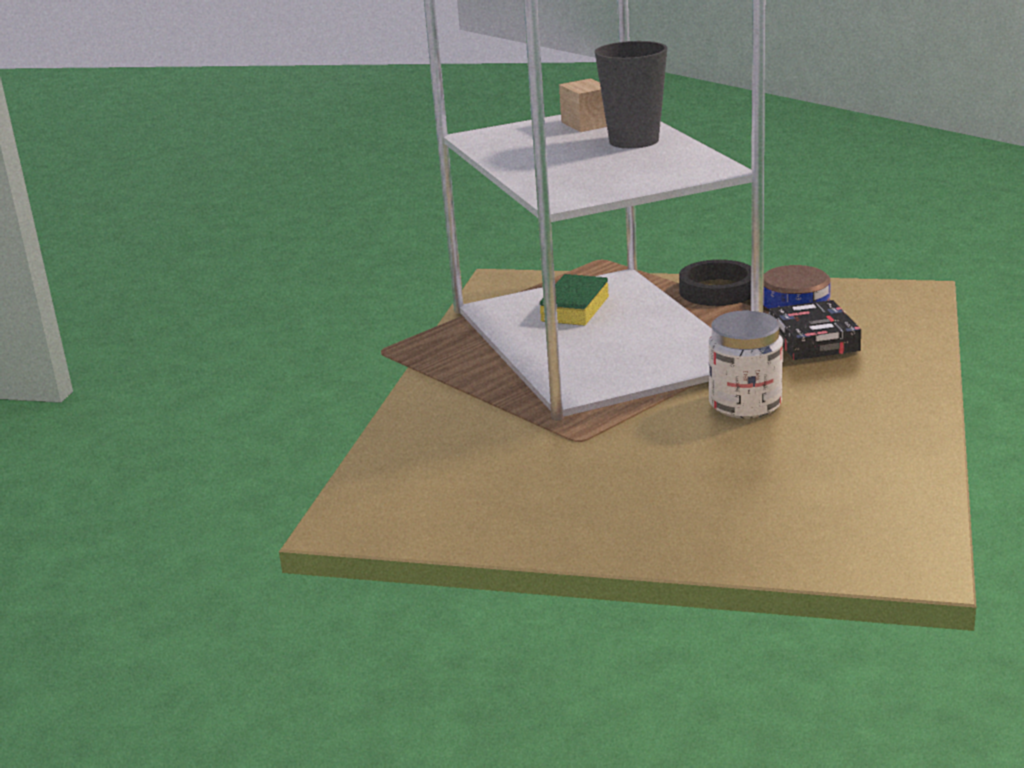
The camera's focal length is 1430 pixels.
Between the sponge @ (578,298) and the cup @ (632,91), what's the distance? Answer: 0.27 m
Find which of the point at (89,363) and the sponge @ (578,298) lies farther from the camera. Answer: the point at (89,363)
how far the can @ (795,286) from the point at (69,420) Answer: 2.22 m
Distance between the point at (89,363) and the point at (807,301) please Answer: 2.47 m
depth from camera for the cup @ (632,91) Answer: 1.58 m
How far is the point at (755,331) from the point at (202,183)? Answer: 3.86 m
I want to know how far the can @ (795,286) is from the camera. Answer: 1.73 m
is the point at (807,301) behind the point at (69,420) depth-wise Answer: no
